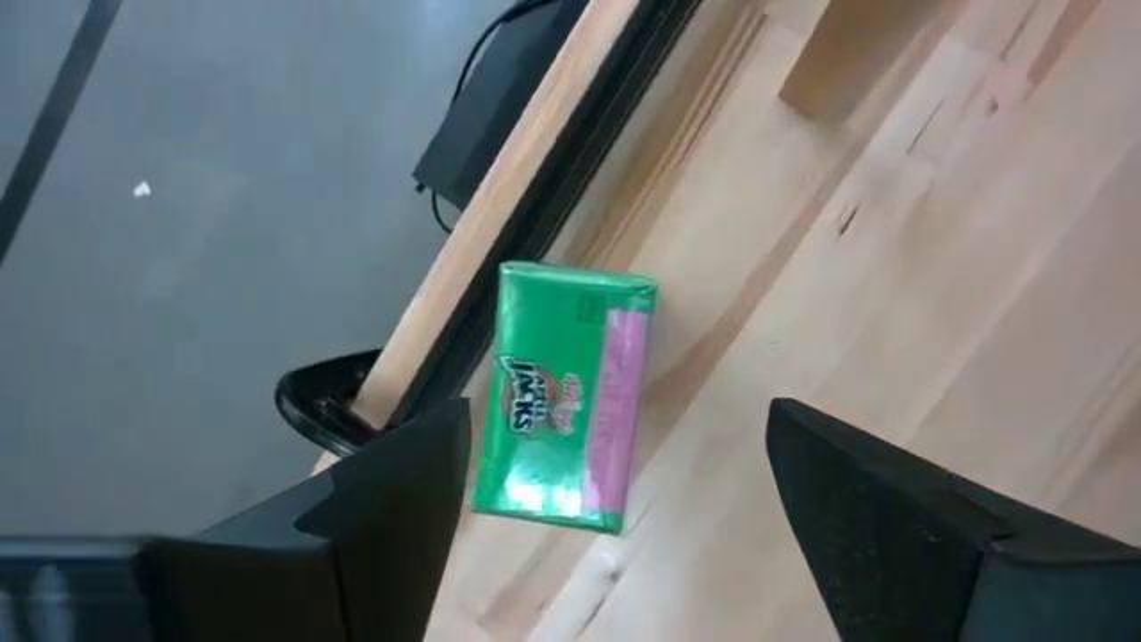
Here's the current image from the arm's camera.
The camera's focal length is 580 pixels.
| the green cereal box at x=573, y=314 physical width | 4 centimeters. |
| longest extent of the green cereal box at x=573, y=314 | 7 centimeters. |
